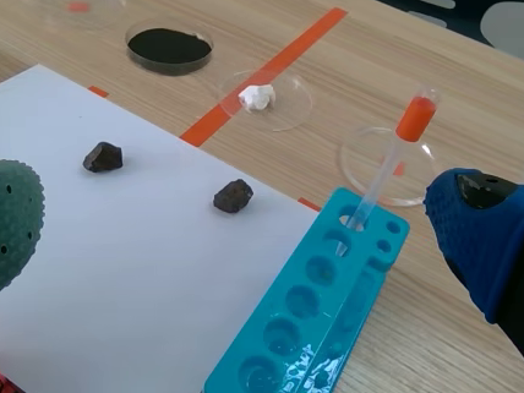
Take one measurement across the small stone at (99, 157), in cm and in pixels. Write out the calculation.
Real span ≈ 2.5 cm
Edges: (86, 157), (121, 157)
Span in the image = 121 - 86 = 35 px
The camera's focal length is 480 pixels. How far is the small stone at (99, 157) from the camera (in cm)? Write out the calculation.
Distance from the camera = focal length × real span / span in the image = 480 × 2.5 / 35 = 34.3 cm
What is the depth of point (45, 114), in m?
0.40
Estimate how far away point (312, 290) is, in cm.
24.4
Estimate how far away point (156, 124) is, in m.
0.41
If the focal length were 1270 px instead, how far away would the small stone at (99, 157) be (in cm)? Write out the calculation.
Distance from the camera = focal length × real span / span in the image = 1270 × 2.5 / 35 = 90.7 cm
